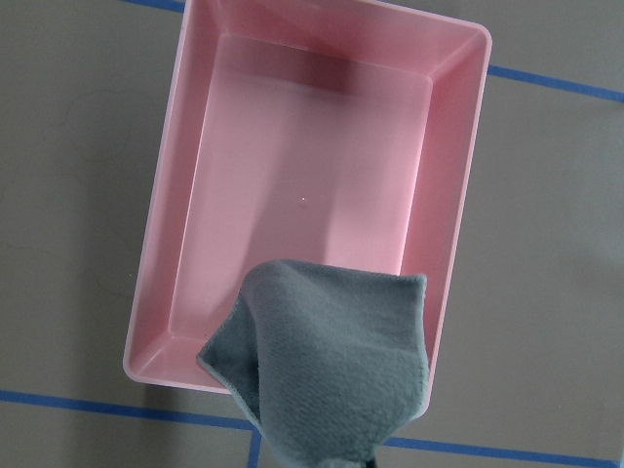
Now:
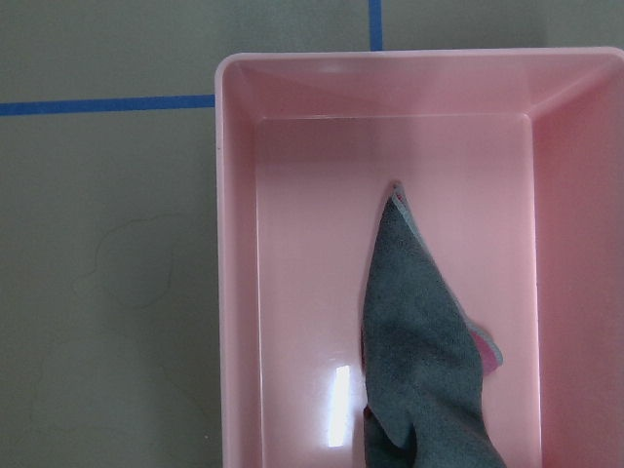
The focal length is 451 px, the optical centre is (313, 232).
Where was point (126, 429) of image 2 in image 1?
[66, 257]
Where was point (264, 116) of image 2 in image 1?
[229, 30]
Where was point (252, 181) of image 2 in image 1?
[208, 78]
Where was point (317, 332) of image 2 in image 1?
[237, 210]
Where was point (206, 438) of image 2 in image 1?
[131, 276]
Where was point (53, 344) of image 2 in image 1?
[17, 176]
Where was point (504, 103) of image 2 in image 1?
[413, 63]
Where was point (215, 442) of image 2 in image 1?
[138, 280]
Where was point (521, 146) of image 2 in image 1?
[422, 101]
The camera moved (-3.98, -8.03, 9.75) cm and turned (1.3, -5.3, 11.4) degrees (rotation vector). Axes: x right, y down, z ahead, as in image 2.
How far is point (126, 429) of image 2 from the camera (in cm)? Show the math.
In image 1: (66, 257)
Lens distortion: small
With the camera's turn undone = (66, 257) rotated by (-1.3, 5.3, -11.4) degrees = (127, 308)
Disparity in y = 308 - 429 = -121 px
Pixels from centre = 308 - 232 = 76 px
Depth = (focal length · move down - pixels from centre · move ahead) / disparity = (451 · (-8.03) - 76 · 9.75) / (-121) = (-3621.53 - 741) / (-121) = -4362.53 / (-121) = 36.1 cm
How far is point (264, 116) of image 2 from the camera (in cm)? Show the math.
In image 1: (229, 30)
Lens distortion: small
With the camera's turn undone = (229, 30) rotated by (-1.3, 5.3, -11.4) degrees = (236, 61)
Disparity in y = 61 - 116 = -55 px
Pixels from centre = 61 - 232 = -171 px
Depth = (focal length · move down - pixels from centre · move ahead) / disparity = (451 · (-8.03) - (-171) · 9.75) / (-55) = (-3621.53 - (-1667.25)) / (-55) = -1954.28 / (-55) = 35.5 cm
